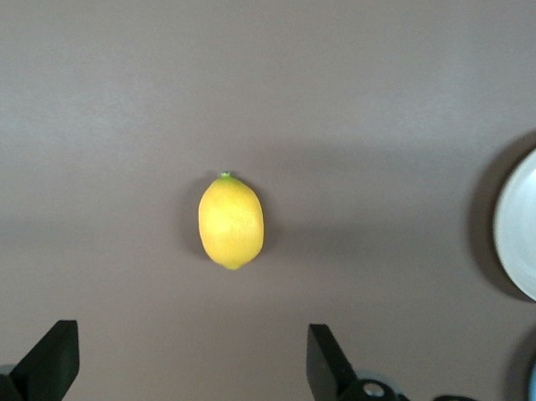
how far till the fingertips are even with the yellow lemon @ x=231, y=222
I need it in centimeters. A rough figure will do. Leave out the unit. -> 19
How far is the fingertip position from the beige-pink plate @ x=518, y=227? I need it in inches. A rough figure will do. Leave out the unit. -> 16
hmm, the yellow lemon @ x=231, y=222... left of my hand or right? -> right
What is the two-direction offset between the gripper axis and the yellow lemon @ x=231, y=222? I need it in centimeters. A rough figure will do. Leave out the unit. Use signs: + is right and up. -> (2, 2)
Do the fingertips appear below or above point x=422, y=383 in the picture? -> above
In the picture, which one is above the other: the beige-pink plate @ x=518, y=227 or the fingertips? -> the beige-pink plate @ x=518, y=227
